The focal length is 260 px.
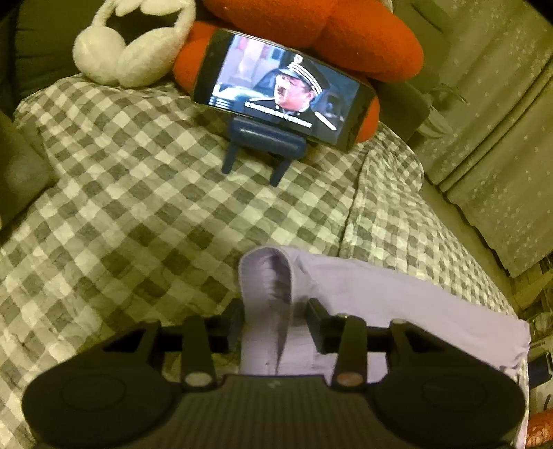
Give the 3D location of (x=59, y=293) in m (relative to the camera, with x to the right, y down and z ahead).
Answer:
(-0.148, 0.035, 0.131)

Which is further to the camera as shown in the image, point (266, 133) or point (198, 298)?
point (266, 133)

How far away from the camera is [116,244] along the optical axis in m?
0.169

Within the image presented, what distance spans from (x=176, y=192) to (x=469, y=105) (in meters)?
1.896

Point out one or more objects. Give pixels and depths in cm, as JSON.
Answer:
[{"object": "orange plush", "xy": [346, 38], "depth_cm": 22.0}, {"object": "blue stand", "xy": [266, 145], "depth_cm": 21.9}, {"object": "lilac garment", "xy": [397, 297], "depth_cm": 21.3}, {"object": "checked bedspread", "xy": [121, 193], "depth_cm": 19.2}]

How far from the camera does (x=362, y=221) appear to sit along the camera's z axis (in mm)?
270

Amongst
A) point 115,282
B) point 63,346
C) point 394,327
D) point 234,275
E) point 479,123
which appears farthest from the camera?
point 479,123

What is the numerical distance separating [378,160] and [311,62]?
24.5 centimetres

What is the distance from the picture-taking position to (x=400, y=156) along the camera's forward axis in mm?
522

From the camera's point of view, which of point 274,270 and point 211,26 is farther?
point 211,26

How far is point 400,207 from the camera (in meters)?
0.327

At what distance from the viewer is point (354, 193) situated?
11.94 inches

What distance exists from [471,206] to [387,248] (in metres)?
1.889

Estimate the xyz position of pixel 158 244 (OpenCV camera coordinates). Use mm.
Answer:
(-87, 1, 184)

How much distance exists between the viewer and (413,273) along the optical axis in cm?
25.7

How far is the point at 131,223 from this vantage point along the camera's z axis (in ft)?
0.599

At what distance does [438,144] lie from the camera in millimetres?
1449

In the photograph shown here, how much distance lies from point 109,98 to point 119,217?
0.158 metres
